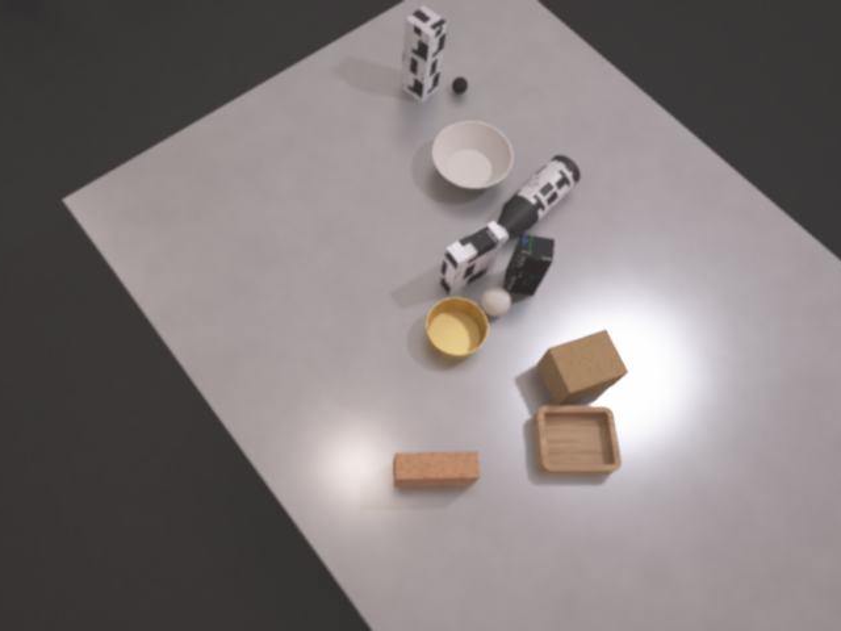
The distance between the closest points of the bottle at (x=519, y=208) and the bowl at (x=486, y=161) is 3 cm.
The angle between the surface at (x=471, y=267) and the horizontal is 90°.
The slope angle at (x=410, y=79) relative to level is 90°.
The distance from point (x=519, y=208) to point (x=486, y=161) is 13 cm.
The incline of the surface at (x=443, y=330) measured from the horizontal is 0°.
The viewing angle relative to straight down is 24°.
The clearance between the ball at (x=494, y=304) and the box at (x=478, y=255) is 3 cm.
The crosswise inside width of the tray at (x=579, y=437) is 7 cm.
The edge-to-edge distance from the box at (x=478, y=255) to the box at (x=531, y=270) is 2 cm.
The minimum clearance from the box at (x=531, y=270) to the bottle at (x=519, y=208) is 3 cm.
